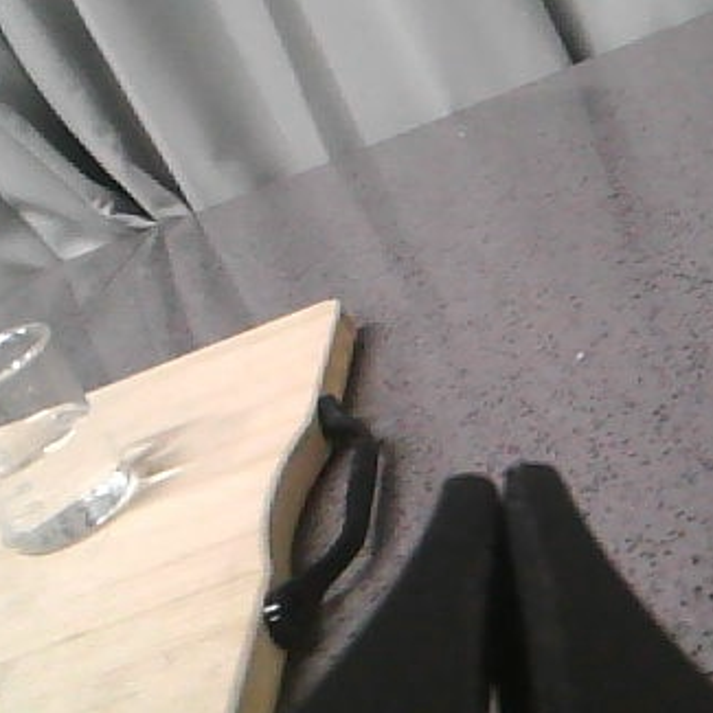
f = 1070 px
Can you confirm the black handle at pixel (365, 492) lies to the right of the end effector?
Nope.
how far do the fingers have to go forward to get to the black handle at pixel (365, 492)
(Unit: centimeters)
Approximately 17.5 cm.
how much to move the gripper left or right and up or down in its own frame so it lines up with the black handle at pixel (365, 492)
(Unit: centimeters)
4.1 cm left, 10.6 cm down.
